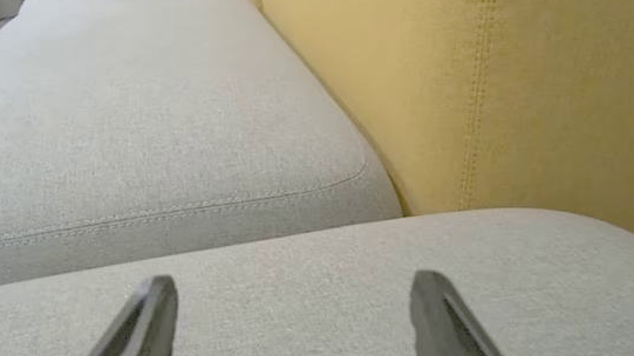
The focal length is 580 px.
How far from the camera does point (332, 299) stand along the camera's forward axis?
300 mm

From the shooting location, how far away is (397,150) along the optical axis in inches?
22.66

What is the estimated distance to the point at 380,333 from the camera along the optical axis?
10.67 inches

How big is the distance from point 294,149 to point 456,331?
45.6cm

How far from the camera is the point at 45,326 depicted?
11.19 inches

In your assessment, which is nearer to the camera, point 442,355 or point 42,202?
point 442,355

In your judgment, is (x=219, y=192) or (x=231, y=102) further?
(x=231, y=102)

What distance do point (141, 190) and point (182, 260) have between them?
0.478 ft

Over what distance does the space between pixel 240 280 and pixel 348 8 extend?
0.46 meters

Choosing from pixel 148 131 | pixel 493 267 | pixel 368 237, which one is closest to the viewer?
pixel 493 267

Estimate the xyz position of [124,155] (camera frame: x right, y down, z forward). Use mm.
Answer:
(-175, -21, 521)

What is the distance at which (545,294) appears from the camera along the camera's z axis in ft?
0.99

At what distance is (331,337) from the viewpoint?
26.8cm

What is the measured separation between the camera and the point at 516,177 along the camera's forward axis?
493mm

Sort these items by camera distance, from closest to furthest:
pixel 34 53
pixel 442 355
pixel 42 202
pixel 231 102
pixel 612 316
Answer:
pixel 442 355, pixel 612 316, pixel 42 202, pixel 231 102, pixel 34 53

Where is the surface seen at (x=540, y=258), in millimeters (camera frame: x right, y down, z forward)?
(130, 47, 339)

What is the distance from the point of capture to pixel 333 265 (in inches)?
13.14

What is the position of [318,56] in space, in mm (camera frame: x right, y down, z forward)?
(0, -175, 872)

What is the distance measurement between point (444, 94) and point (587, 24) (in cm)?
11.3

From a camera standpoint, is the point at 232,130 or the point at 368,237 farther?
the point at 232,130

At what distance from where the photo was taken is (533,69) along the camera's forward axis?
455 mm

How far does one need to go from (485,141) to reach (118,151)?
0.32 meters

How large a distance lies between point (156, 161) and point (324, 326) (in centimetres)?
29.3
